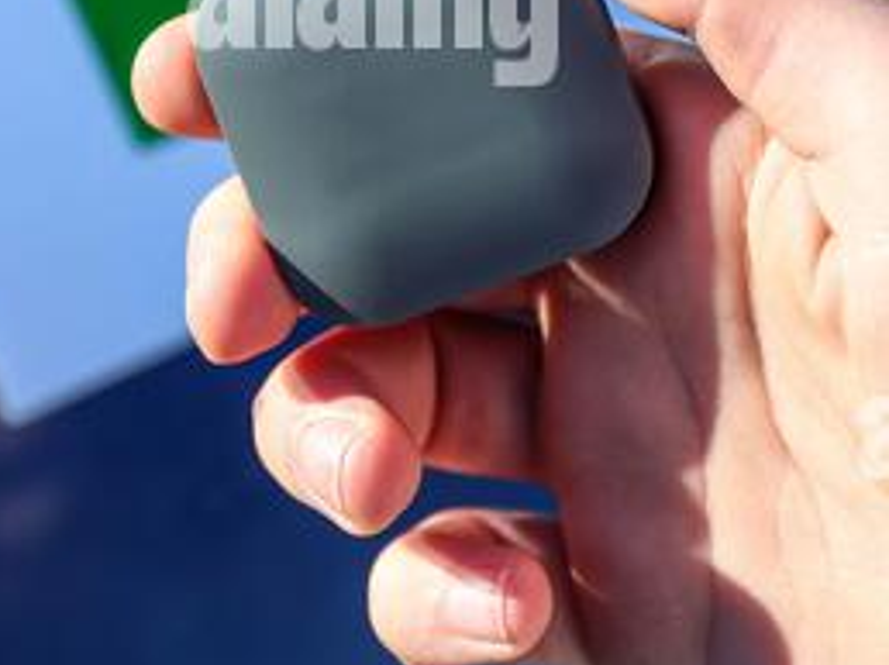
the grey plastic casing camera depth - 0.38 m
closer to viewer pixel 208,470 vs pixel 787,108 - Pixel 787,108
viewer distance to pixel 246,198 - 0.39 m
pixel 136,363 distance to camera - 0.50 m
